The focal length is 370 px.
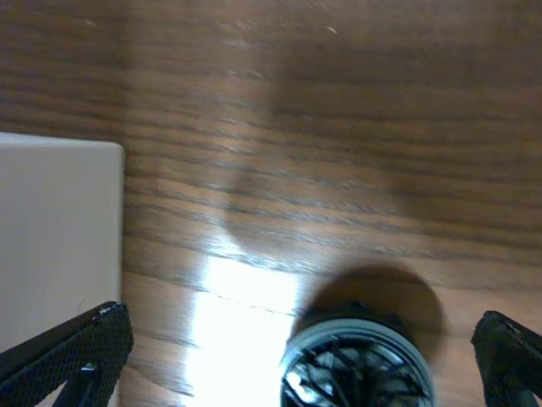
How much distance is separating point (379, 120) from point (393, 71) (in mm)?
16

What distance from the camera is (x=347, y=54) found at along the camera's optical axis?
12.0 centimetres

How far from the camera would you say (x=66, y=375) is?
0.075 meters

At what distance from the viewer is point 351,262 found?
0.425 ft

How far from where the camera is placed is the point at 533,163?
11.3 centimetres

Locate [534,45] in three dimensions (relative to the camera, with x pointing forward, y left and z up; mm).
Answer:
(108, -83, 50)

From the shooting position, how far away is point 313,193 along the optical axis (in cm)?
12.9

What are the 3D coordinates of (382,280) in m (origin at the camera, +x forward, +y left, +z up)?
(0.128, -0.040, -0.028)

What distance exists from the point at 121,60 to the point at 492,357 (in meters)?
0.149

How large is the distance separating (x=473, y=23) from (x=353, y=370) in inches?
4.55

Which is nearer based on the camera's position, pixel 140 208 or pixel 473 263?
pixel 473 263

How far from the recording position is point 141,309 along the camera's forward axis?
149 mm

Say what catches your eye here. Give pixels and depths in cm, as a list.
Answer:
- container wall (32, 236): 10.5 cm

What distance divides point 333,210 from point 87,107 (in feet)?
0.324

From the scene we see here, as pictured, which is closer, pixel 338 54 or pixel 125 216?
pixel 338 54

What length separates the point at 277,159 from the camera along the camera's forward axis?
0.425ft

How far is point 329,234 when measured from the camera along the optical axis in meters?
0.130
